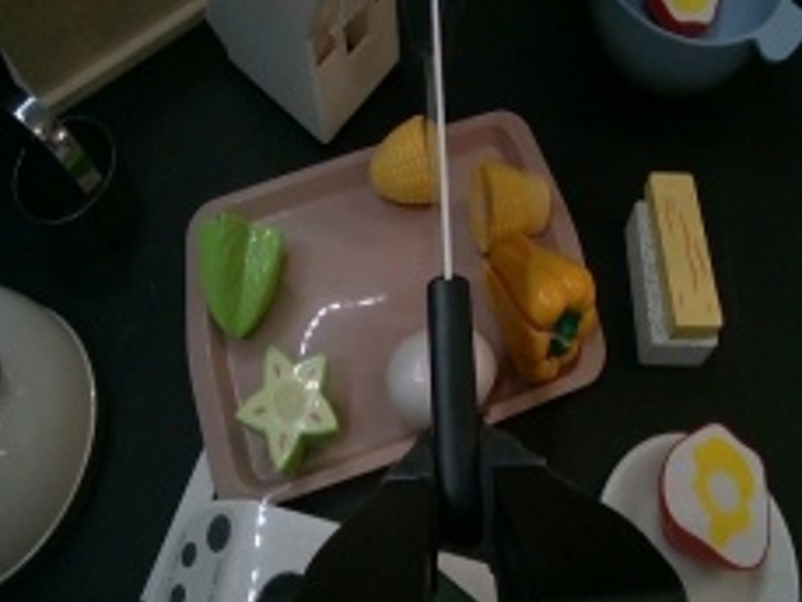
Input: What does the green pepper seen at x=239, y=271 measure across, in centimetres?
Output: Best guess: 3.6 centimetres.
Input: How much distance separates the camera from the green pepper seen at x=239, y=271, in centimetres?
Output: 26.5 centimetres.
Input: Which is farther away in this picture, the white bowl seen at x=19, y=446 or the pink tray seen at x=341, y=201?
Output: Looks like the pink tray.
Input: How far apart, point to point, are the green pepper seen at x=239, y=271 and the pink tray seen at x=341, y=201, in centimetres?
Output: My estimate is 6.3 centimetres.
